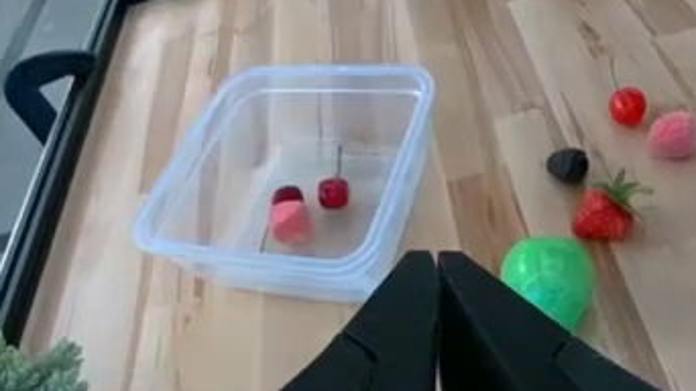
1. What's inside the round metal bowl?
There's no round metal bowl; the container is a clear, squarish plastic one, holding small red and pink fruit-like items.
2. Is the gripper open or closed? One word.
Closed
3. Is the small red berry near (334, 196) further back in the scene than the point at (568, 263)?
yes
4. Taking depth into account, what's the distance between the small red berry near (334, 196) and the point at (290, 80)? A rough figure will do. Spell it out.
nine centimetres
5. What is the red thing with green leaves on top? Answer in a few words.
A strawberry
